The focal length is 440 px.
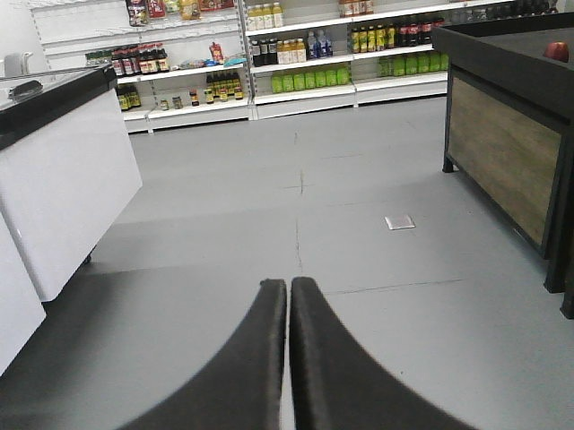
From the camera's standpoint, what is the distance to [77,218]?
1.398 m

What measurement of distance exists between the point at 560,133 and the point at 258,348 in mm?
1486

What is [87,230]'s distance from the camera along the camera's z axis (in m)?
1.448

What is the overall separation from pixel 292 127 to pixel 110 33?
1.905m

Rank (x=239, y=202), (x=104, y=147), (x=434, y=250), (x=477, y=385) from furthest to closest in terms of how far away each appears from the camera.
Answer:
1. (x=239, y=202)
2. (x=434, y=250)
3. (x=104, y=147)
4. (x=477, y=385)

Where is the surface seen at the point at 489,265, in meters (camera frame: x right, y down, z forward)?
(0.758, 0.238, 1.650)

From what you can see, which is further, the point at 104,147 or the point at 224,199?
the point at 224,199

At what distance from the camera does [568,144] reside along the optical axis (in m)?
1.259

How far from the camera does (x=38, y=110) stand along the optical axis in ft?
4.053

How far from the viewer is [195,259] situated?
1.949 meters

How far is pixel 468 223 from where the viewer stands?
1.939 m

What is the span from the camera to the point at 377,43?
12.529ft

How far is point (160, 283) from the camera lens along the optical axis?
1.818m

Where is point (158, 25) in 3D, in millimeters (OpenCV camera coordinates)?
(-1110, -1559, 3962)

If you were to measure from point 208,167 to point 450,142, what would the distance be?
1535mm

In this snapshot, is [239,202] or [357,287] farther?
[239,202]

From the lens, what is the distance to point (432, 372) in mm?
1253

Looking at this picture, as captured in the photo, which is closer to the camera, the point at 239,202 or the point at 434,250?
the point at 434,250

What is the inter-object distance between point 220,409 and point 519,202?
1.781 meters

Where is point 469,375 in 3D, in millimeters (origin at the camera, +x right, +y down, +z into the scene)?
(509, 480, 1227)

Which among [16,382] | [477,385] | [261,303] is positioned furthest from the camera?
[16,382]

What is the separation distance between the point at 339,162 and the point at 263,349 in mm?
2734

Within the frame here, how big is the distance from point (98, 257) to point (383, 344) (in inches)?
53.84
